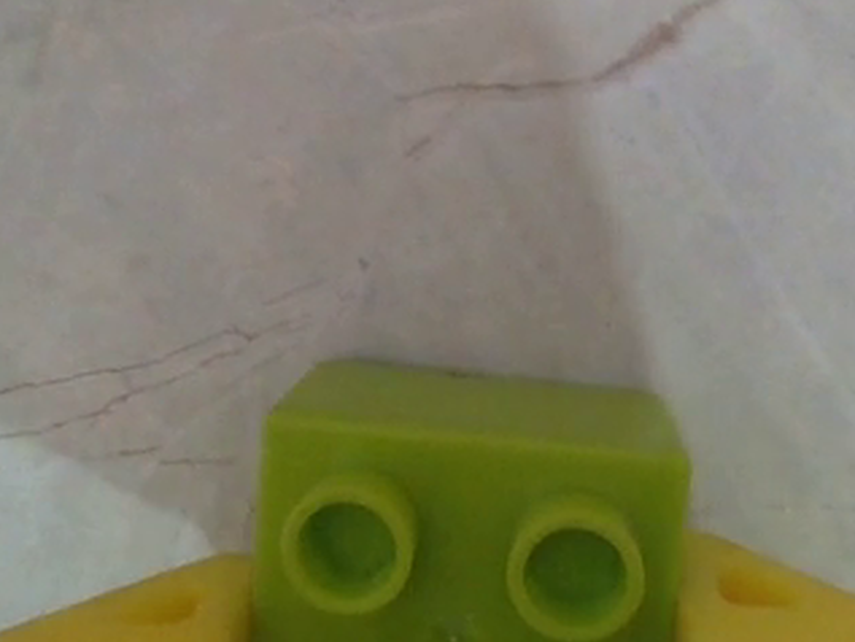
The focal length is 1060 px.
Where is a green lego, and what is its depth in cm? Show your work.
Position in the image: (473, 543)
Edge pixels: (254, 586), (673, 624)
Size in the image = √((673 − 254)² + (624 − 586)²) = 421 px
Real size ≈ 3.1 cm
Distance = focal length × real size / size in the image = 1060 × 3.1 / 421 = 7.8 cm
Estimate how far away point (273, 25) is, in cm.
9.8
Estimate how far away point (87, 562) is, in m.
0.103
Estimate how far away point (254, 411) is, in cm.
10.0
